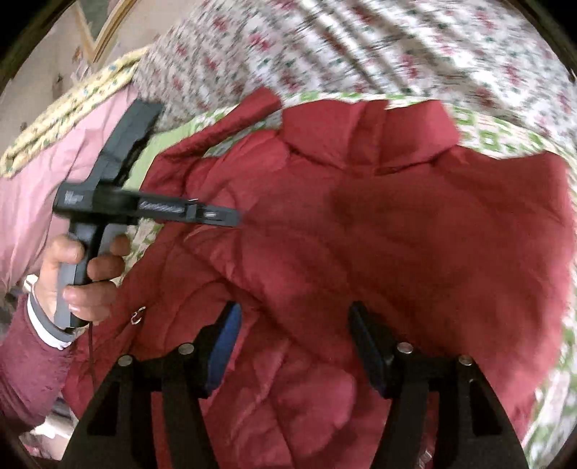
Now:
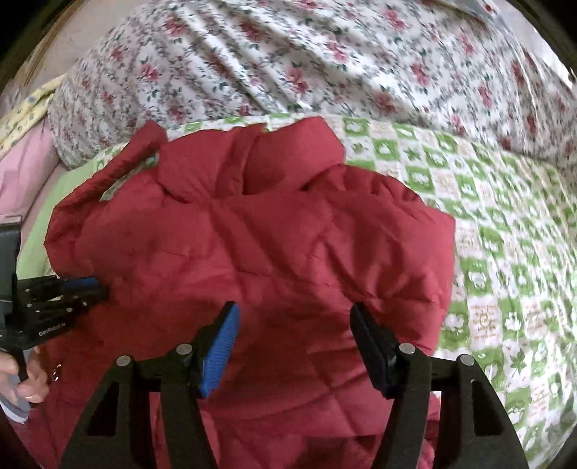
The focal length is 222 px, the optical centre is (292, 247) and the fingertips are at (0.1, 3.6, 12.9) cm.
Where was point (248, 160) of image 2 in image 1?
[383, 130]
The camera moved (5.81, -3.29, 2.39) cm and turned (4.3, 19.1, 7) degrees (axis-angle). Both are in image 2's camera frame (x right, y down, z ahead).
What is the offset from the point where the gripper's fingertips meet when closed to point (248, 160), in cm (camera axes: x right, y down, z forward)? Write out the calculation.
Same point in image 1: (383, 130)
Lens distortion: too large to triangulate
Estimated depth: about 22.8 cm
Right of the camera: about -4.8 cm
Down from the camera: about -9.6 cm
From the fingertips = (right, down, depth) - fingertips = (-4.8, -9.6, 22.8) - (0.1, 3.6, 12.9) = (-4.9, -13.2, 9.9) cm
If I closed now, would that point be between the fingertips? no
